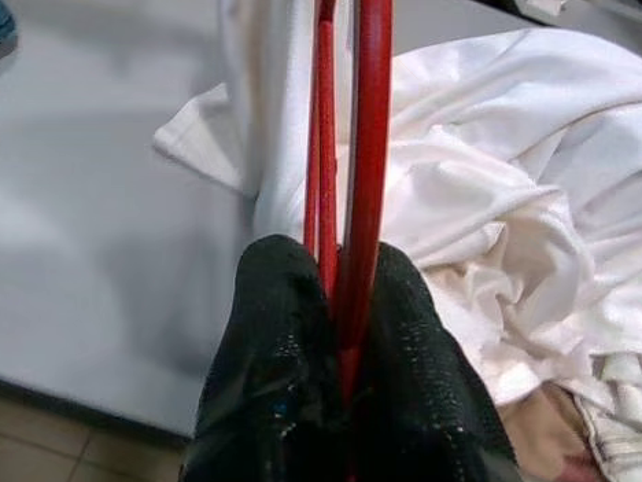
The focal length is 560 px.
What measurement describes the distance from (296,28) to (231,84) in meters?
0.07

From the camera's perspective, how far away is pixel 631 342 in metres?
0.25

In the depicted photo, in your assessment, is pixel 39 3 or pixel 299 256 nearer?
pixel 299 256

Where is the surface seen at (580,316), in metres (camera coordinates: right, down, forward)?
(0.115, 0.033, 0.250)

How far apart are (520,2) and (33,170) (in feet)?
2.41

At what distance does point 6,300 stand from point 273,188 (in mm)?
116

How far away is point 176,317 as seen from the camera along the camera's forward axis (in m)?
0.23

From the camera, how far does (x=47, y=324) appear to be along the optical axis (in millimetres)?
209

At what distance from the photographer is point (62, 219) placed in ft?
0.80

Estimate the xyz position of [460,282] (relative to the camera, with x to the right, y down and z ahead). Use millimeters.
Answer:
(56, 17, 227)

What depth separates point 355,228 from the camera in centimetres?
6.2

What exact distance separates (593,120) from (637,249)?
0.218 feet

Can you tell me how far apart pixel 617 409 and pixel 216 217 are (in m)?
0.20

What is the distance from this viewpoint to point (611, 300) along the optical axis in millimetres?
261

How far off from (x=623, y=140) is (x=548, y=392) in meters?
0.13

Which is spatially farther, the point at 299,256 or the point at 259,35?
the point at 259,35

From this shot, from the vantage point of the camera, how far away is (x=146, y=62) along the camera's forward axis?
13.69 inches

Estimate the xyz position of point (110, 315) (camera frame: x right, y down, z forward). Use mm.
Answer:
(-86, 30, 220)

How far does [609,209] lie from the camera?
27.2 cm

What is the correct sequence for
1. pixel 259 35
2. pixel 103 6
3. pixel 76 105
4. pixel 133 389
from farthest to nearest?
1. pixel 103 6
2. pixel 76 105
3. pixel 259 35
4. pixel 133 389

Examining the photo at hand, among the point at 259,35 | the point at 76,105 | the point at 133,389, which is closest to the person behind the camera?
the point at 133,389

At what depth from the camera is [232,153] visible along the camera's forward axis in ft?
1.01
